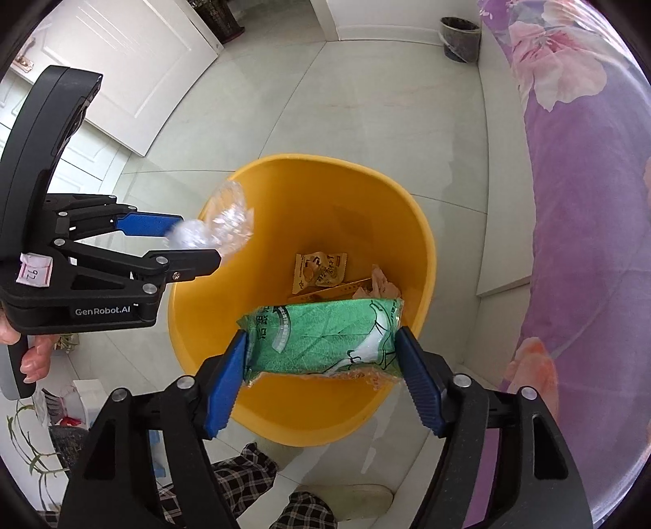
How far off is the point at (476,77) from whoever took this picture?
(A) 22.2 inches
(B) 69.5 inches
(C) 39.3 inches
A
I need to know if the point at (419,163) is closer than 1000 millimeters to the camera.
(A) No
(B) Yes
B
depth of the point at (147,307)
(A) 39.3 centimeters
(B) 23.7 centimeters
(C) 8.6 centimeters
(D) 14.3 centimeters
C
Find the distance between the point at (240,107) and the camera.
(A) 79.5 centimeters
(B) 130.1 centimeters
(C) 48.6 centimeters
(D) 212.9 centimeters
A
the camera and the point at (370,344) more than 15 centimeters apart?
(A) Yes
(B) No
B
